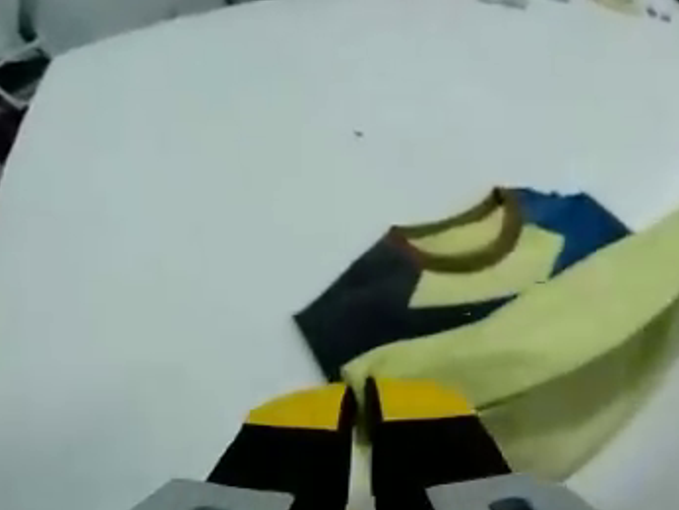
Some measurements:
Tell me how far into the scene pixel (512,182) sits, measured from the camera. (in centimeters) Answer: I'd say 41.2 centimeters.
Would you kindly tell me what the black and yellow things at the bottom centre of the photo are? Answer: The gripper's fingers
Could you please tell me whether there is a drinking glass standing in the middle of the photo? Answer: No, there is no drinking glass there.
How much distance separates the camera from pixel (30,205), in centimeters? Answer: Around 40.6 centimeters.
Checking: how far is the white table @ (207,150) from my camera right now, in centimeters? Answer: 45.9 centimeters or so.
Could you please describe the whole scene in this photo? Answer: A gripper with black and yellow fingers is holding part of a garment over a plain white surface. The garment is mostly pale yellow-green, with dark and blue sections near its brownish collar. The picture is somewhat blurry.
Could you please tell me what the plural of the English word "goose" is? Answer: Geese
